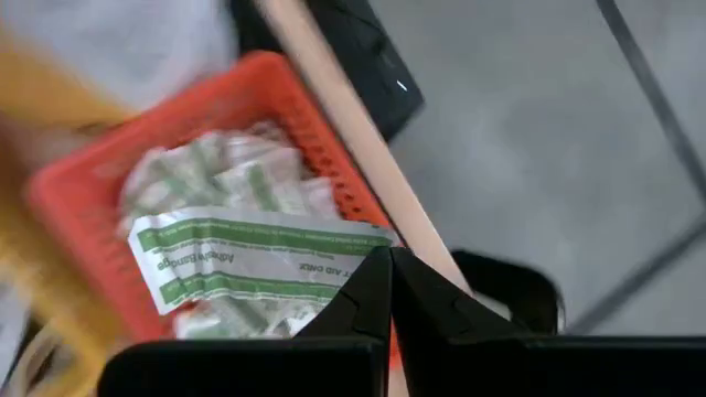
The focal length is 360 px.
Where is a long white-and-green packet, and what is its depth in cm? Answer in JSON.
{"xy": [214, 251], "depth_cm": 15.2}
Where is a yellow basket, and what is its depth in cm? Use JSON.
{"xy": [70, 308], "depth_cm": 14.4}
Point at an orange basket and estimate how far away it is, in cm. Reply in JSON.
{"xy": [258, 93], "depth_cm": 17.2}
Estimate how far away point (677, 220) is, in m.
1.265
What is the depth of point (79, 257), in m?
0.138
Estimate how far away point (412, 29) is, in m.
1.067
